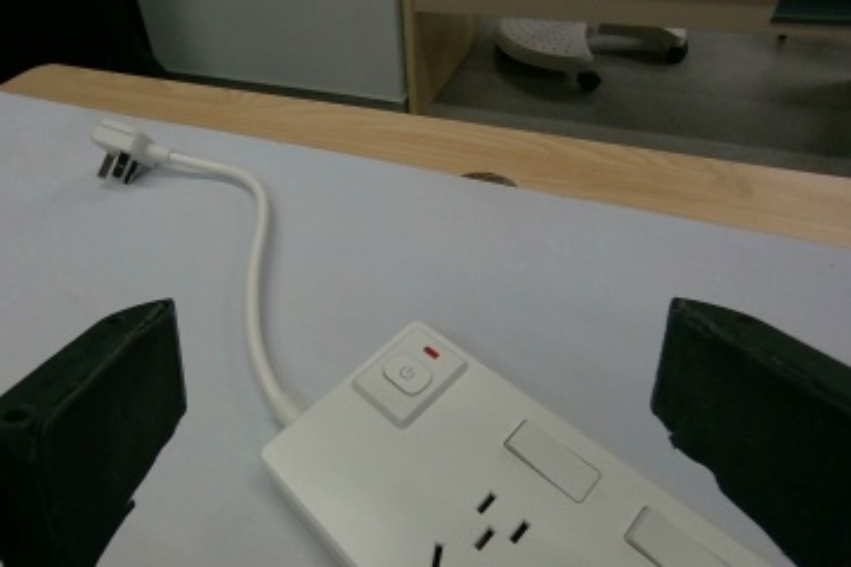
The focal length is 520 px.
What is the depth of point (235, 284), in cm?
27.9
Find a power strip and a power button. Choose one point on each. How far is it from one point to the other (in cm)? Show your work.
Power strip: pixel (433, 473), depth ~ 17.2 cm
Power button: pixel (405, 372), depth ~ 19.9 cm
Offset in the image plane ~ 3.1 cm
Depth offset = 19.9 - 17.2 = 2.7 cm
Total distance = sqrt(offset in the image plane**2 + depth offset**2) = sqrt(3.1**2 + 2.7**2) = 4.1 cm
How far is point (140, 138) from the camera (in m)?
0.342
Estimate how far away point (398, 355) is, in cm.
20.4
